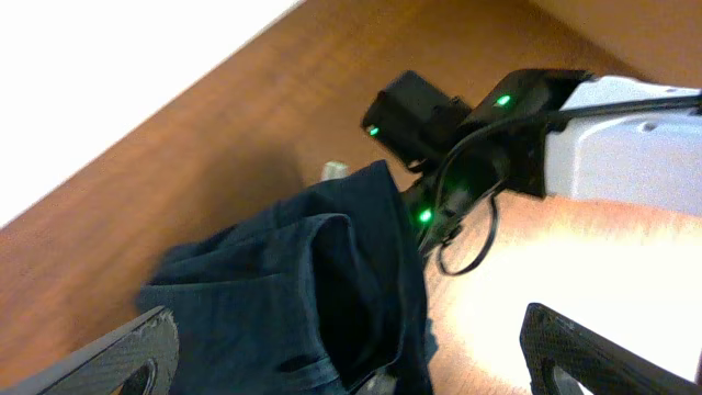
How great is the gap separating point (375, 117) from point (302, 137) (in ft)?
0.596

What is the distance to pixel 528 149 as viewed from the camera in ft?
0.703

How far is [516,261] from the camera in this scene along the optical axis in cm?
45.2

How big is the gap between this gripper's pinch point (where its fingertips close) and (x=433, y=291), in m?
0.347

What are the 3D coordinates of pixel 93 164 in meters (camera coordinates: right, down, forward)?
(-0.301, -0.040, 0.410)

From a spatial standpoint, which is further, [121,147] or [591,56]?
[591,56]

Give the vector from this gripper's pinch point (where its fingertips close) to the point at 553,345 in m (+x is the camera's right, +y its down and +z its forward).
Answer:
(0.047, 0.000, -0.014)

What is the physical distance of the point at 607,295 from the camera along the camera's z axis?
0.455 meters

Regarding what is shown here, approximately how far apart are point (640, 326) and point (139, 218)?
62.1cm

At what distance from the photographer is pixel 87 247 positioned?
1.234 feet

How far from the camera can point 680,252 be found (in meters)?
0.500

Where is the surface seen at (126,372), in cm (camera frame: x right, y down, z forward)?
(-4.8, 3.7, 7.4)

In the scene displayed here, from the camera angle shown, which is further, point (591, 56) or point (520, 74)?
point (591, 56)

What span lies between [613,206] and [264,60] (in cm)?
54.4

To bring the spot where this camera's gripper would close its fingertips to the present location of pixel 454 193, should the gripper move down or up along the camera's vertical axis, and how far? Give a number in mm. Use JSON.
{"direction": "up", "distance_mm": 38}

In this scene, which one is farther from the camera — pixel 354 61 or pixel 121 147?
pixel 354 61

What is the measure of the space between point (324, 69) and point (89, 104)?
0.291m

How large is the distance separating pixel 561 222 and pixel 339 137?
32.4cm

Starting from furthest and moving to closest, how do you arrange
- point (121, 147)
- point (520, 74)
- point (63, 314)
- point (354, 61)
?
1. point (354, 61)
2. point (121, 147)
3. point (63, 314)
4. point (520, 74)

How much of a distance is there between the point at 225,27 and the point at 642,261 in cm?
64.2

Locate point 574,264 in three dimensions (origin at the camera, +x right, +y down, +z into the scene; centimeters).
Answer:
(29.2, 8.7, 46.4)

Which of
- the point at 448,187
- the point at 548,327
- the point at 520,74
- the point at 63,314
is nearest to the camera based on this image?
the point at 548,327

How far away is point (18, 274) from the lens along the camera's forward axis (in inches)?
14.02

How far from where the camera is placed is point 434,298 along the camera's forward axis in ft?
1.365

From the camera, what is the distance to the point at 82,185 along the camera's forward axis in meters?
0.399

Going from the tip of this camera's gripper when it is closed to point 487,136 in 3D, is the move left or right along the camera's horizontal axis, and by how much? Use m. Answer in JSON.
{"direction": "right", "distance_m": 0.087}

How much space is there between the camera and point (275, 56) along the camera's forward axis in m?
0.512
